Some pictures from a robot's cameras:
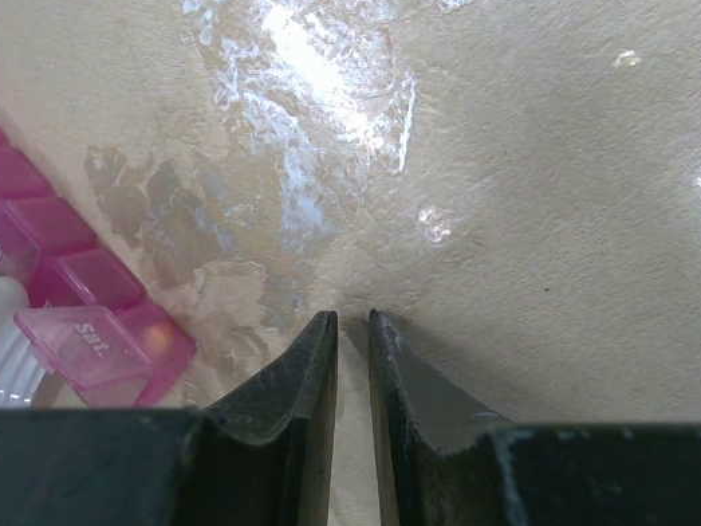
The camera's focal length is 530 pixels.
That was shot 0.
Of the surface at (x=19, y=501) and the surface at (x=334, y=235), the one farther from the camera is the surface at (x=334, y=235).
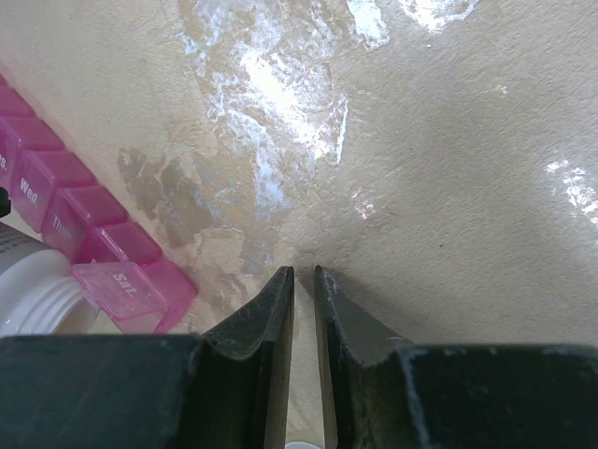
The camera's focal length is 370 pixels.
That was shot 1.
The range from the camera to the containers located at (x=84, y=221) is 174 mm.
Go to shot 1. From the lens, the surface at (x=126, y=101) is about 176 mm away.
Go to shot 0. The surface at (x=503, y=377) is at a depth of 140 mm.
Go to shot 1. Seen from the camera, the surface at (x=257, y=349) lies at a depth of 66 mm.
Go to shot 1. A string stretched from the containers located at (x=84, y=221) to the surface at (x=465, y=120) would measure 170 mm.
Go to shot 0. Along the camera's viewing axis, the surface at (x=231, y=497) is 45 mm out.
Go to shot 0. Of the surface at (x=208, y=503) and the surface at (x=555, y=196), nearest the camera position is the surface at (x=208, y=503).
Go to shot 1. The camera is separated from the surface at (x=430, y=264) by 132 mm.
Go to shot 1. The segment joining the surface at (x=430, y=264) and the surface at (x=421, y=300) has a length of 15 mm.
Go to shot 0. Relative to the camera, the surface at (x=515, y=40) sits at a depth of 119 mm.
